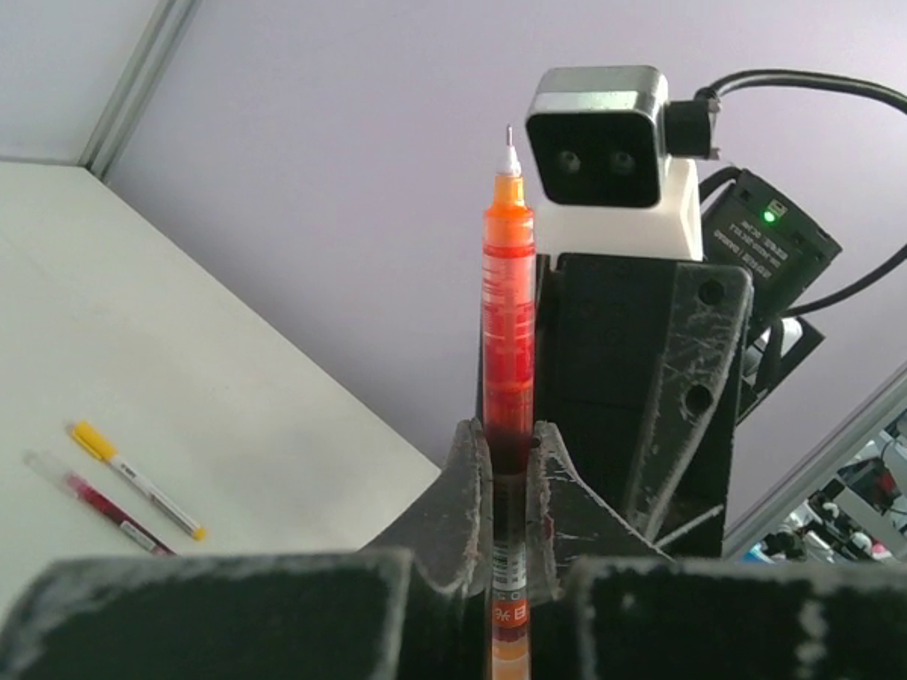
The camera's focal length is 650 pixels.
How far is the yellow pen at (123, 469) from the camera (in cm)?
54.0
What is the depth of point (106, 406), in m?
0.581
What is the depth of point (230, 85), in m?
0.875
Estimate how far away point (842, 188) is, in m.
0.763
